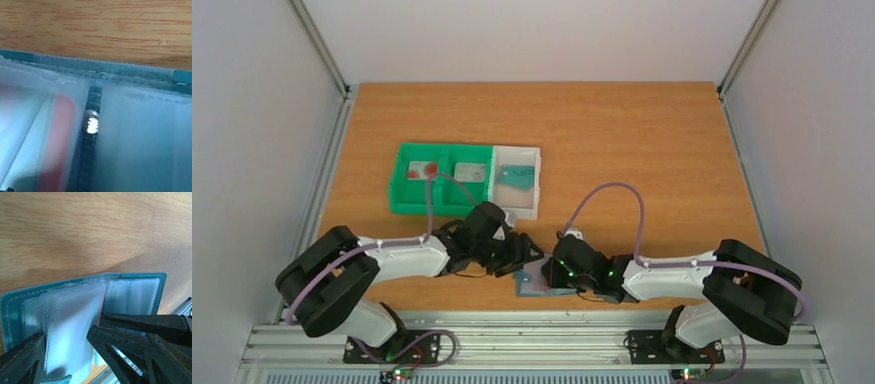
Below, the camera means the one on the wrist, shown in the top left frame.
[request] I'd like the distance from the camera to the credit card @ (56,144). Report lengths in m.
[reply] Approx. 0.087 m
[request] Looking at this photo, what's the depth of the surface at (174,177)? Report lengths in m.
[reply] Approx. 0.081 m
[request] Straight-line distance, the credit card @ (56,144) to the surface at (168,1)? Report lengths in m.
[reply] Approx. 0.046 m
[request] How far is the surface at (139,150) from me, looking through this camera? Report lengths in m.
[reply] Approx. 0.083 m
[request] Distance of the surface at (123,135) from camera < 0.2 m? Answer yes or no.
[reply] Yes
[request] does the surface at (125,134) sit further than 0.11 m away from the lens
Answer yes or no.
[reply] No
